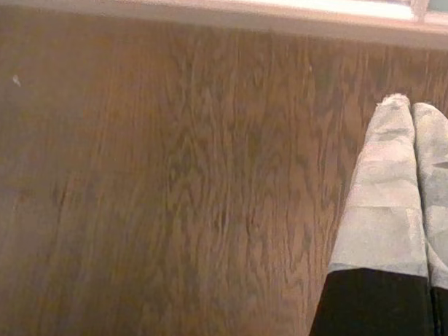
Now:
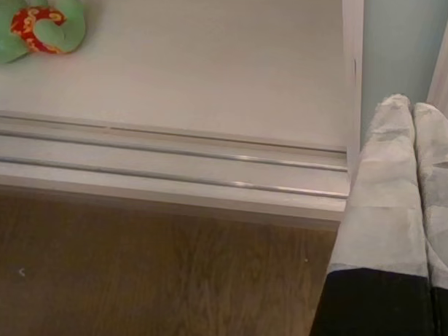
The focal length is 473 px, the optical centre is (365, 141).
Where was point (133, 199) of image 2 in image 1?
[122, 4]
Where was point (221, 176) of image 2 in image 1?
out of view
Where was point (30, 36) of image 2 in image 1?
out of view
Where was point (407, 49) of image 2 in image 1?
out of view
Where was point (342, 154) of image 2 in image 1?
out of view
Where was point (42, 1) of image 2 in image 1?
out of view
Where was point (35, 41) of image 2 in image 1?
out of view
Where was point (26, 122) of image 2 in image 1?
out of view
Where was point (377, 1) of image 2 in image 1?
out of view
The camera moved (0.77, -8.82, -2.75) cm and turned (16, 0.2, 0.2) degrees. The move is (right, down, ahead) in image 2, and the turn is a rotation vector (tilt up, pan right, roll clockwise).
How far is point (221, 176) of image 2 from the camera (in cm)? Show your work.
In image 1: out of view, so can't triangulate
Depth ≈ 65.6 cm
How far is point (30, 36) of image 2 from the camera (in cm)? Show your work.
In image 1: out of view, so can't triangulate
Depth ≈ 66.9 cm
